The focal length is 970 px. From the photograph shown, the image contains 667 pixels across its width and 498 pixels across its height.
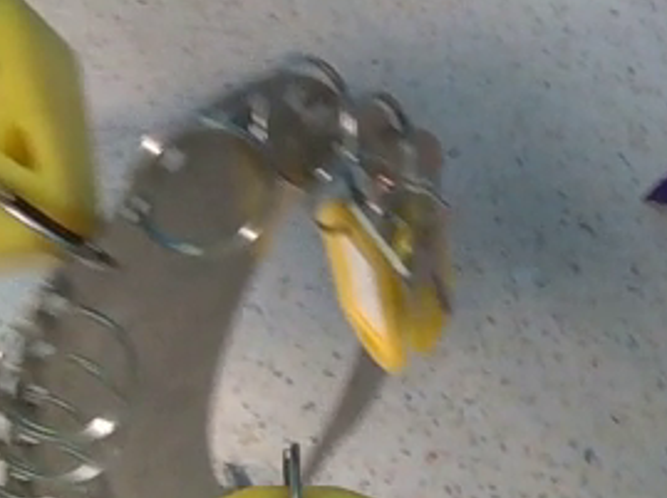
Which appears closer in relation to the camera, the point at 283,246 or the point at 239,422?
the point at 239,422

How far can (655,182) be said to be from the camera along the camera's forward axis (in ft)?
1.270

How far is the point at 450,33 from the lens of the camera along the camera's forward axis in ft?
1.459

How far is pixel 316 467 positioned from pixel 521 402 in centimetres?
7.5

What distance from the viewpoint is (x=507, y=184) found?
39.5cm

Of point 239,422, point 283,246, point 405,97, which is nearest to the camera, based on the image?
point 239,422

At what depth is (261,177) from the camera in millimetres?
159

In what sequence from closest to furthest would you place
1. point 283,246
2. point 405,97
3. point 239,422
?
point 239,422
point 283,246
point 405,97

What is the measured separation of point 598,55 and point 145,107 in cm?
20.5

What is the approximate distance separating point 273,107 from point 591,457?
218 millimetres

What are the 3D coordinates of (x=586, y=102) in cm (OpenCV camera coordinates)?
(10.7, -6.2, 41.3)

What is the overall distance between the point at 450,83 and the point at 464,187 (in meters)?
0.057

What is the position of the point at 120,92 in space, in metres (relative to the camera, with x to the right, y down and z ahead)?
(-0.101, -0.074, 0.451)

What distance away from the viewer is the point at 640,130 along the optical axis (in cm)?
40.1

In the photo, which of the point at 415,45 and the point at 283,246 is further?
the point at 415,45

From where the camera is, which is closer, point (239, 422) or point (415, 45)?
point (239, 422)

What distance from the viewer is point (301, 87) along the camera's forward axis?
164 mm

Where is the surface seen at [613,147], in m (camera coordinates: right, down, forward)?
(0.114, -0.042, 0.399)

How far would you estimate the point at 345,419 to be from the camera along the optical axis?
34.9 centimetres

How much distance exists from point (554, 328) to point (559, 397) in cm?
2.7

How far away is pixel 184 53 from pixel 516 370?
0.221 metres

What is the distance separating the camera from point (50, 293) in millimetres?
145

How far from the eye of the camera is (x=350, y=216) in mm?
181
